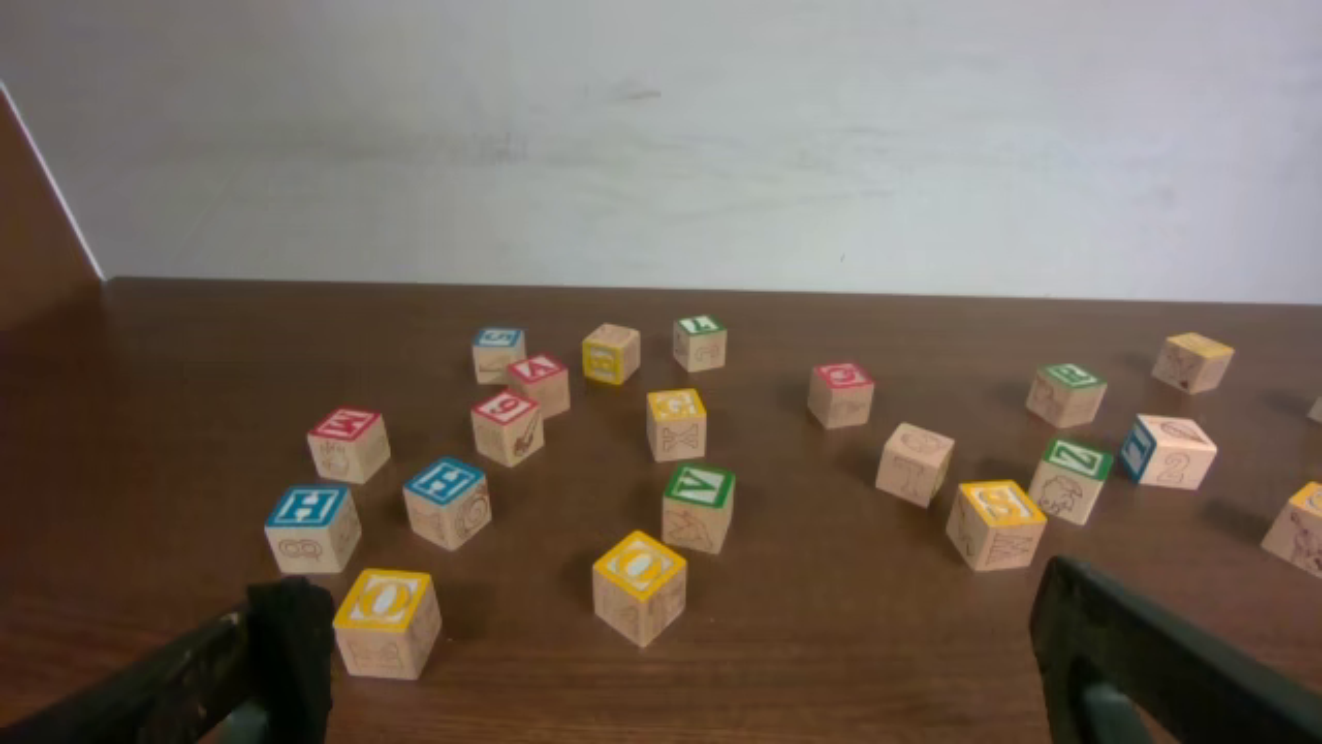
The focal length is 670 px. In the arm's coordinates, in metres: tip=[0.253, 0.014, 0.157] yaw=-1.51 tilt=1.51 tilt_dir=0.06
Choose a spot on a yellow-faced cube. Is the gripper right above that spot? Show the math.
Yellow-faced cube: at (998, 519)
Spot straight below the gripper: below the image
Offset right in the image ≈ 0.164 m
Offset up in the image ≈ 0.179 m
Image right, in the arm's axes = (cos(yaw), sin(yaw)) = (cos(-1.51), sin(-1.51)) = (0.061, -0.998)
Image up, in the arm's axes = (-sin(yaw), cos(yaw)) = (0.998, 0.061)
Move = offset right × image right + offset up × image up = 0.164 × (0.061, -0.998) + 0.179 × (0.998, 0.061) = (0.189, -0.153) m
New position = tip + move = (0.253, 0.014) + (0.189, -0.153) = (0.442, -0.139) m
Distance to move = √(0.189² + (-0.153)²) = 0.243 m
Lined up (within 0.02 m)? 0.243 ≥ 0.02, so no
